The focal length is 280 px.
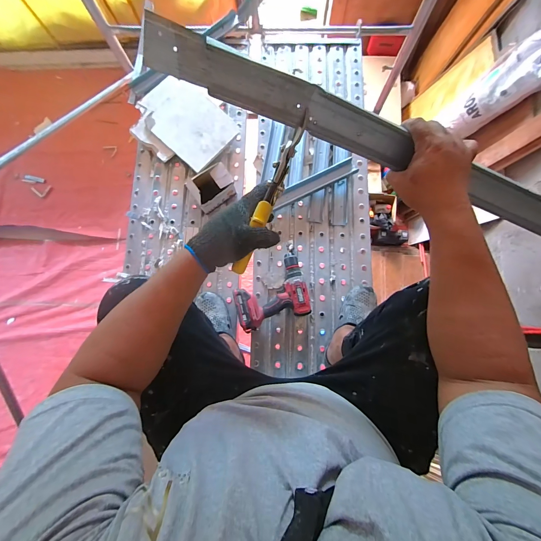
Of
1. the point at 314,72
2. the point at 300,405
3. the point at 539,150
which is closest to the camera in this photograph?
the point at 300,405

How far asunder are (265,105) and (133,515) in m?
0.438

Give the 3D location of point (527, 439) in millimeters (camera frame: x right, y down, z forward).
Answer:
(233, 153, 252)

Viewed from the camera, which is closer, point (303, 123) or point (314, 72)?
point (303, 123)

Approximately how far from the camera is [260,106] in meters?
0.367

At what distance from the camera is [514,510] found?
0.675ft

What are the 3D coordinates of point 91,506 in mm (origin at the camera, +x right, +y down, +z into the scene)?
(-129, 171, 202)

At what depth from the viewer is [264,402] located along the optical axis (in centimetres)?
37.6

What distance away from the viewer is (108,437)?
10.52 inches

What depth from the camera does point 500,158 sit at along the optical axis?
7.028 ft

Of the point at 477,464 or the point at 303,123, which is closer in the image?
the point at 477,464

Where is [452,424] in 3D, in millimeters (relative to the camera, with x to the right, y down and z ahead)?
(195, 165, 298)

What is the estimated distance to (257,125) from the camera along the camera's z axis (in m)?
0.974

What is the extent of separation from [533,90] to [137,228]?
2670mm

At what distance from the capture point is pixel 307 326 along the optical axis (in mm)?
860

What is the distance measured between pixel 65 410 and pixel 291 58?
1234 millimetres

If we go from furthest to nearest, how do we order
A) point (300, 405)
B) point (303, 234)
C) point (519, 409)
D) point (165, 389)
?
point (303, 234), point (165, 389), point (300, 405), point (519, 409)

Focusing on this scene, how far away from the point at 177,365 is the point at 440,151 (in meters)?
0.482

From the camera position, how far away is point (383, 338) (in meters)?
0.459

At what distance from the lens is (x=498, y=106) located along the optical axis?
6.795ft

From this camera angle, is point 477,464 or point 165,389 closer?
point 477,464

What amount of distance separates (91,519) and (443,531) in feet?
0.823

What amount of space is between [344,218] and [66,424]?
0.836 m
